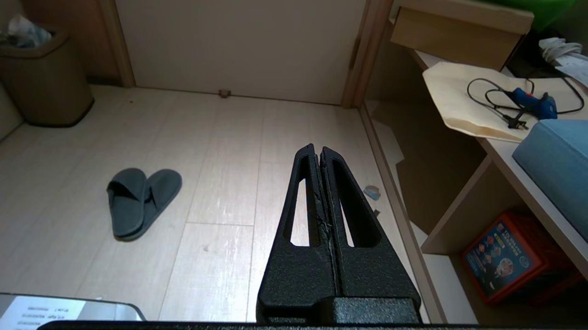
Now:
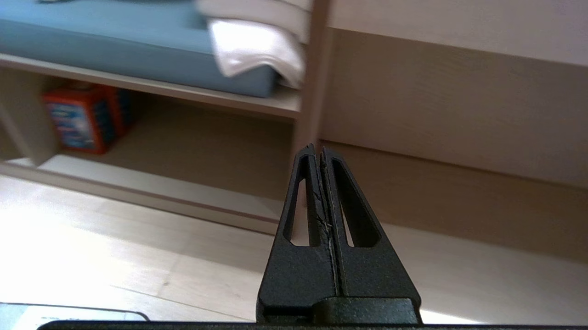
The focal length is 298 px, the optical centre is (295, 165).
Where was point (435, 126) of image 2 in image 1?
hidden
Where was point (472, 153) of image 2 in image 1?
hidden
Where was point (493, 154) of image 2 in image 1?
hidden
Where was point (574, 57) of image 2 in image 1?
out of view
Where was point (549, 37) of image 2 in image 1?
out of view
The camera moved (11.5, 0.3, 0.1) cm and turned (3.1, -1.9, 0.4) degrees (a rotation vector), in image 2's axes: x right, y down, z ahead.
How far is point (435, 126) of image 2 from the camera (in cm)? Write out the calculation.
Same point in image 1: hidden, so can't triangulate
Depth by eye ≈ 109.4 cm
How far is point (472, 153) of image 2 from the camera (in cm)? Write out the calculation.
Same point in image 1: hidden, so can't triangulate
Depth by eye ≈ 112.9 cm
